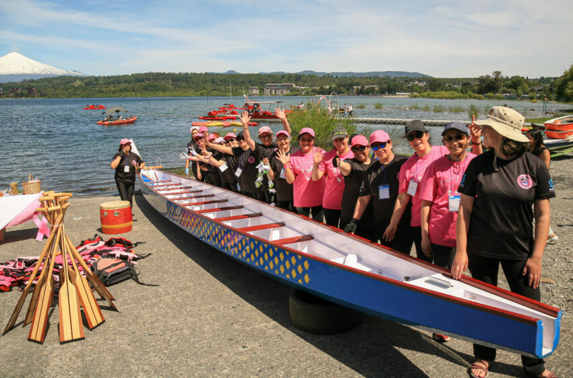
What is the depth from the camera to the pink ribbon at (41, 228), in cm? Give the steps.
Edges: (36, 214), (41, 241)
Actual size across the view ≈ 33.0 cm
Size in the image = √((41 − 36)² + (241 − 214)²) = 27 px
Focal length ≈ 390 px
Depth = focal length × actual size ÷ size in the image = 390 × 33.0 ÷ 27 = 476.7 cm
